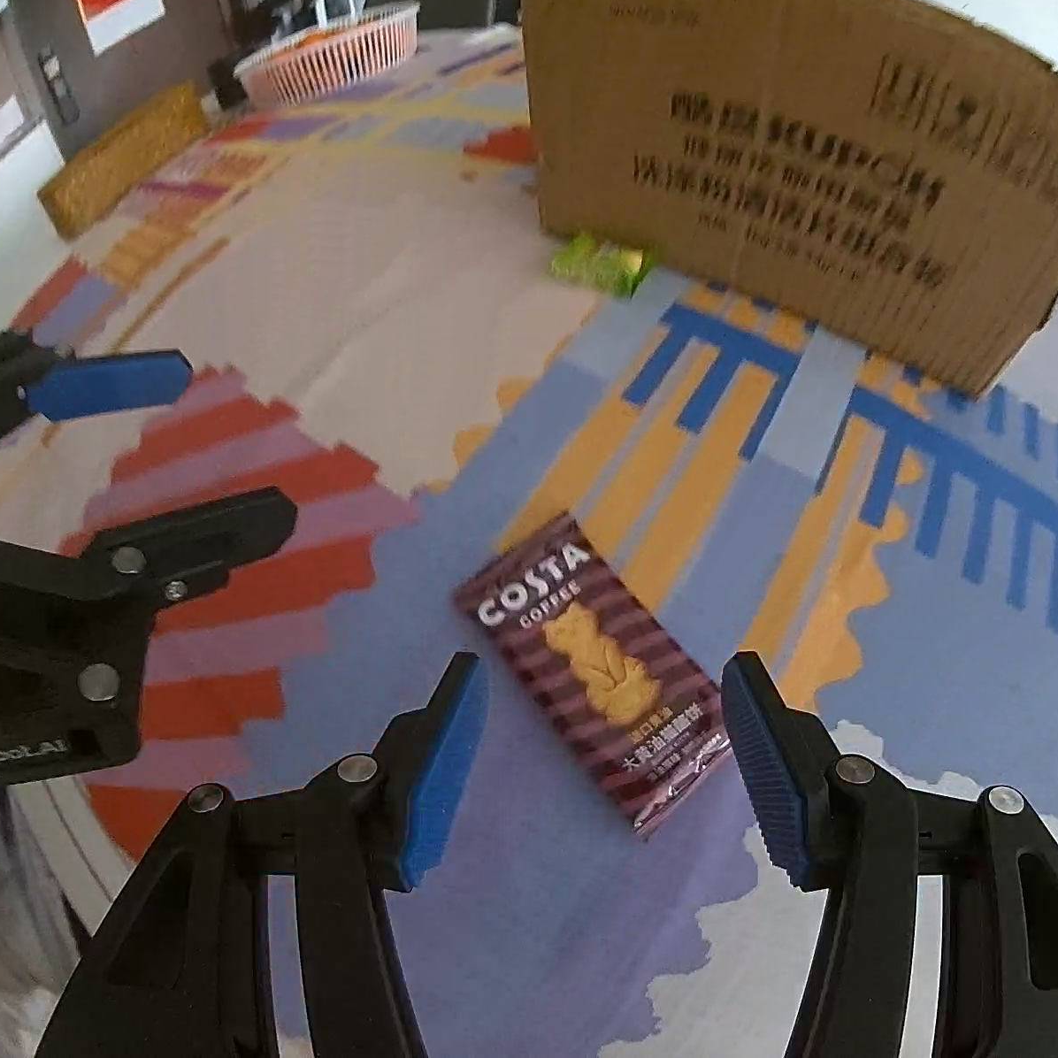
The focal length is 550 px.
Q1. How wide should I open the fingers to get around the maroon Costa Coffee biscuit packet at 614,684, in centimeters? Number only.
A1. 4.1

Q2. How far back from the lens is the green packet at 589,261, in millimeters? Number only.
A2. 228

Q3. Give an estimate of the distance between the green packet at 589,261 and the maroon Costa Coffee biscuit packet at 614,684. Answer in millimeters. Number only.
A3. 181

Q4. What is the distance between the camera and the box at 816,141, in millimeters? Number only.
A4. 147

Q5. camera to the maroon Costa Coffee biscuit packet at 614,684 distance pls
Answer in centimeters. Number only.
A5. 14.6

